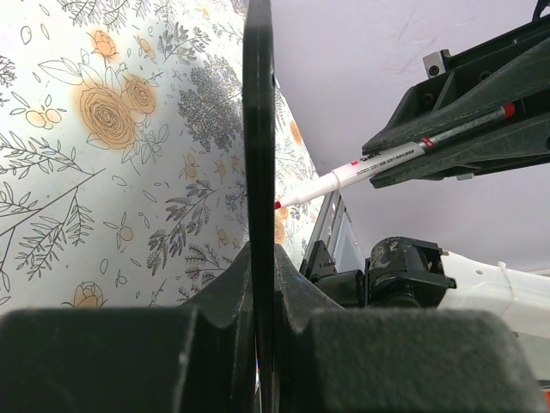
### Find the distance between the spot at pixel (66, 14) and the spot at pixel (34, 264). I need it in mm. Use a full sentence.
The direct distance between the spot at pixel (66, 14) and the spot at pixel (34, 264) works out to 158 mm.

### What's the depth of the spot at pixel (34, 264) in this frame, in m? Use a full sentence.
The estimated depth of the spot at pixel (34, 264) from the camera is 0.154 m.

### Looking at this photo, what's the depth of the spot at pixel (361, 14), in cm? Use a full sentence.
Seen from the camera, the spot at pixel (361, 14) lies at a depth of 50.3 cm.

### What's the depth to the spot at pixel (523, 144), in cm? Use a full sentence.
The distance from the camera to the spot at pixel (523, 144) is 15.0 cm.

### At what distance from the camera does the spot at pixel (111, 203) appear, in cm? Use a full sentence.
The distance from the camera to the spot at pixel (111, 203) is 20.0 cm.

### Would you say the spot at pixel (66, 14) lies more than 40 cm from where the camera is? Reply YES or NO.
NO.

